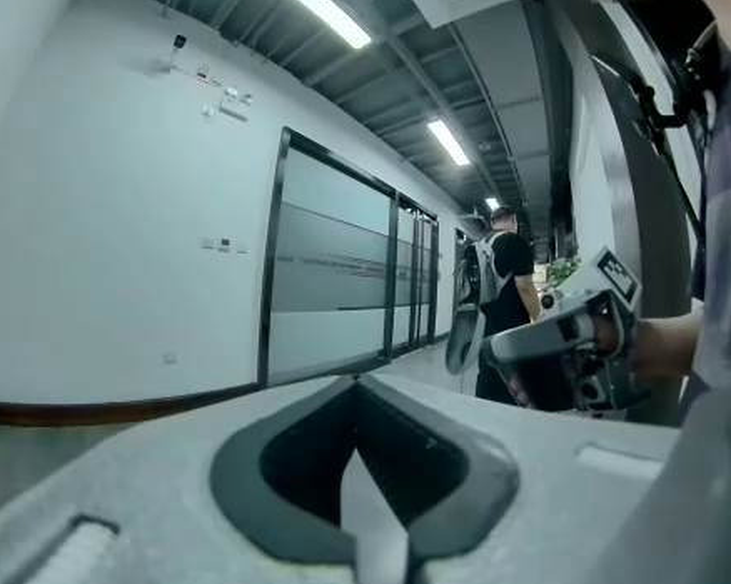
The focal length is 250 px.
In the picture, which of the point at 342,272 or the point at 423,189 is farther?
the point at 423,189

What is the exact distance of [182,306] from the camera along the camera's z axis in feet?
5.319

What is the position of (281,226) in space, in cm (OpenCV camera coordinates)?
(-80.8, -62.0, 227.0)

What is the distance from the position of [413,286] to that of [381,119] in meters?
2.663

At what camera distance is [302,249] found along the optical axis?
2.496 meters

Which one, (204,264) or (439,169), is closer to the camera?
(204,264)

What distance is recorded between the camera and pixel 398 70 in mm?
1983

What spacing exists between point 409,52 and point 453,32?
0.633 metres

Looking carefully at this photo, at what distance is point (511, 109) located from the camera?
2.041m

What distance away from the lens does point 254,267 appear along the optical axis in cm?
206.9

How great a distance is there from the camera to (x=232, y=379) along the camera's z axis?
194.8 centimetres

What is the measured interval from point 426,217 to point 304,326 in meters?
3.150

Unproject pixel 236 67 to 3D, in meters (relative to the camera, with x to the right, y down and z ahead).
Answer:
(-1.222, -2.060, 1.629)

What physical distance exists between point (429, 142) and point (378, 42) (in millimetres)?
1988

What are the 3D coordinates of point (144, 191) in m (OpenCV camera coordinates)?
(-1.550, -0.654, 1.316)

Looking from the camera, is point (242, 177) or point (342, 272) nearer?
point (242, 177)

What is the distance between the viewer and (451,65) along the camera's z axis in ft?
6.261

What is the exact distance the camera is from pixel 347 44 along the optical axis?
1739mm

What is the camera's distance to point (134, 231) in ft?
4.289

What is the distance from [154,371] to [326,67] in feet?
10.411

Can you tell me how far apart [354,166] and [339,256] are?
119.9 centimetres

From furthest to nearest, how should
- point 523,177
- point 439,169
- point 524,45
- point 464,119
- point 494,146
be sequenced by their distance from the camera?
point 439,169 → point 523,177 → point 494,146 → point 464,119 → point 524,45

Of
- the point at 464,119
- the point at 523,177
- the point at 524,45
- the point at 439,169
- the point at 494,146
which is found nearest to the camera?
the point at 524,45
